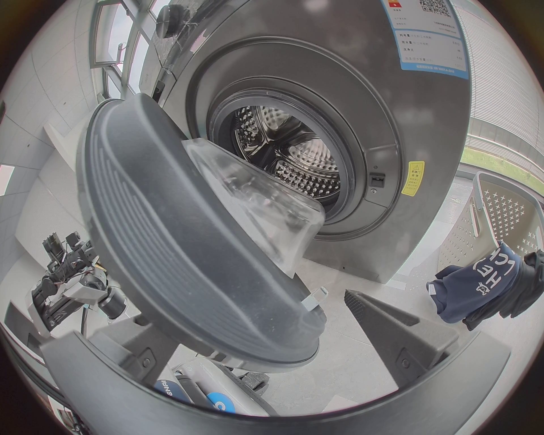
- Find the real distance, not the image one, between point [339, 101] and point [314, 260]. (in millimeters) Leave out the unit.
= 581
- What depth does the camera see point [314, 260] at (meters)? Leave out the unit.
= 0.605
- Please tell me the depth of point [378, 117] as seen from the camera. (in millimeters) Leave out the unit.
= 112
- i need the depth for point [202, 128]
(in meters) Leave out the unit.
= 0.275
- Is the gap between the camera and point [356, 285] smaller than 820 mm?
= Yes
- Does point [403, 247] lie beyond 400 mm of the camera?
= No
